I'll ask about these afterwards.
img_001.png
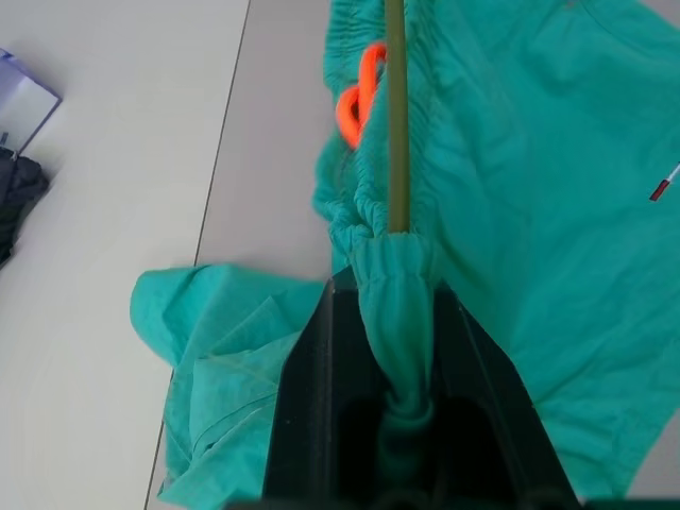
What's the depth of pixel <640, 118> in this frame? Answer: In this image, the depth of pixel <640, 118> is roughly 0.228m.
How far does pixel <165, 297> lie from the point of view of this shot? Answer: Pixel <165, 297> is at a depth of 0.286m.
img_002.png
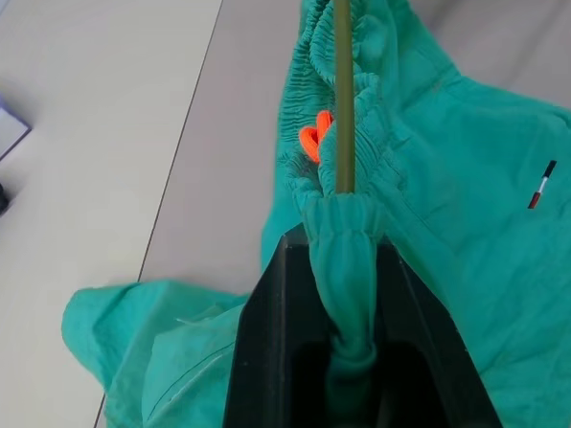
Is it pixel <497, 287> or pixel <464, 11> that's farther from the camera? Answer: Checking pixel <497, 287> against pixel <464, 11>, the farther from the camera turns out to be pixel <464, 11>.
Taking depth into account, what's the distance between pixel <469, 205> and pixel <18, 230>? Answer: As the crow flies, pixel <469, 205> to pixel <18, 230> is 0.394m.
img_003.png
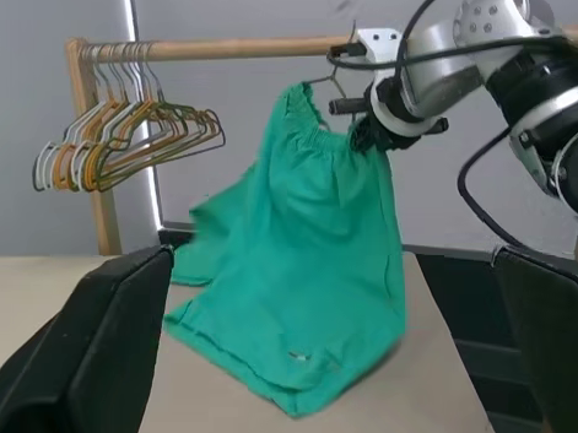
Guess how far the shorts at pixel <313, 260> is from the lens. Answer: Along the camera's viewing axis, the shorts at pixel <313, 260> are 0.569m out.
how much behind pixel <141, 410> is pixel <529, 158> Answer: The depth offset of pixel <529, 158> relative to pixel <141, 410> is 0.243m.
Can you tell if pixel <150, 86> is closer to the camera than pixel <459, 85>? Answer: Nope
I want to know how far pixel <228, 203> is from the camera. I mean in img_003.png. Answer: The depth of pixel <228, 203> is 0.636m.
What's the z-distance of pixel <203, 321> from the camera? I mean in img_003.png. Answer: The distance from the camera to pixel <203, 321> comes out to 0.507m.
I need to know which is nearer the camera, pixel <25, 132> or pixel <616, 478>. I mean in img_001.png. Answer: Of pixel <25, 132> and pixel <616, 478>, the camera is closer to pixel <616, 478>.
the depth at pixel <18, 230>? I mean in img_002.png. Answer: Pixel <18, 230> is at a depth of 0.361m.
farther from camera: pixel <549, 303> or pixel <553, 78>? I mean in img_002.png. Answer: Checking pixel <549, 303> against pixel <553, 78>, the farther from the camera turns out to be pixel <553, 78>.
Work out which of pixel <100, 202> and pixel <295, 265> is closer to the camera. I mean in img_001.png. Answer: Of pixel <100, 202> and pixel <295, 265>, the shallower in depth is pixel <295, 265>.
